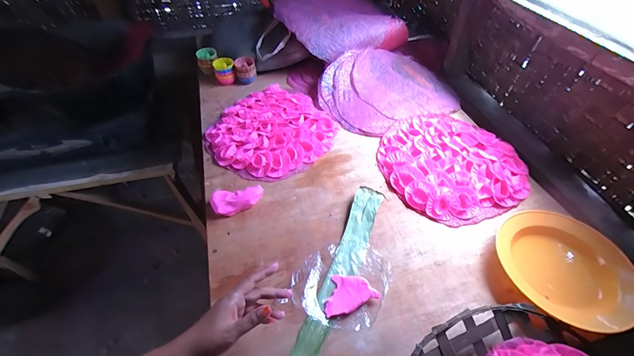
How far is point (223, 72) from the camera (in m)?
0.885
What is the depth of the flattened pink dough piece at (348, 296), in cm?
50.3
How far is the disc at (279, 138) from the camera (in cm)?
76.1
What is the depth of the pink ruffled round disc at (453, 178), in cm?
69.4
